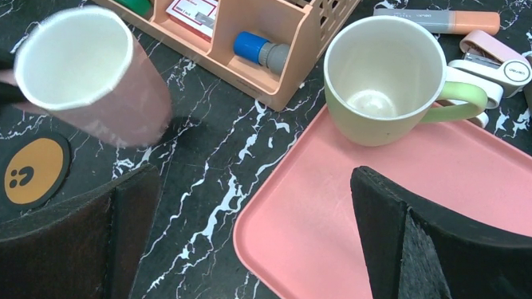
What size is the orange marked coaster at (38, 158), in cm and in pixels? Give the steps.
Actual span ~ 8.5 cm
Edge pixels: (15, 204), (54, 133)
Span in the image = sqrt((54 - 15)**2 + (204 - 133)**2) = 81 px
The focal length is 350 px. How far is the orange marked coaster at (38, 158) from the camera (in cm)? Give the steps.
Distance from the camera = focal length * actual span / span in the image = 350 * 8.5 / 81 = 36.7 cm
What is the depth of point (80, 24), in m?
0.252
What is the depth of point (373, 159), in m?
0.319
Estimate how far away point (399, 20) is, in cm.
24.6
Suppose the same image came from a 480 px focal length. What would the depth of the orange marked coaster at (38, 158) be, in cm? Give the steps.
Distance from the camera = focal length * actual span / span in the image = 480 * 8.5 / 81 = 50.4 cm
